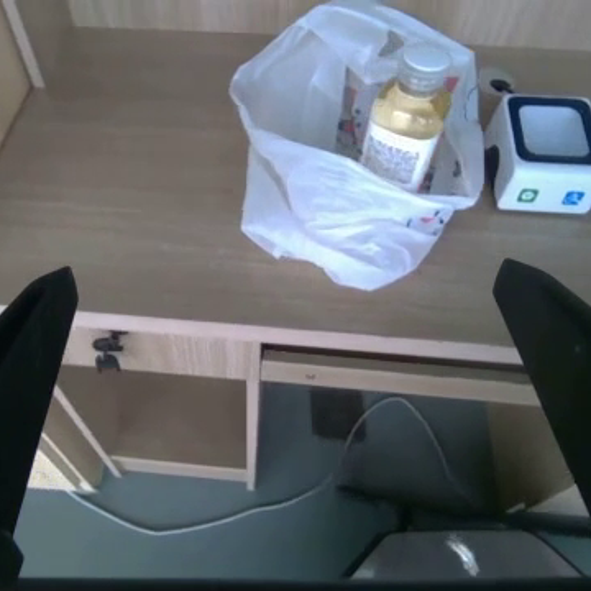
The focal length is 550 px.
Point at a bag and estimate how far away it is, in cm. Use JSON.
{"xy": [329, 215], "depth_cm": 46.1}
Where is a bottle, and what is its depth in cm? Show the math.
Pixel: (414, 100)
Opposite edges: (374, 101), (442, 126)
Size in the image = √((442 − 374)² + (126 − 101)²) = 72 px
Physical size ≈ 5.8 cm
Distance = focal length × physical size / size in the image = 550 × 5.8 / 72 = 44.3 cm
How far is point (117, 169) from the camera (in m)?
0.592
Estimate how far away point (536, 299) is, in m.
0.112
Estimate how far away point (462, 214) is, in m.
0.559
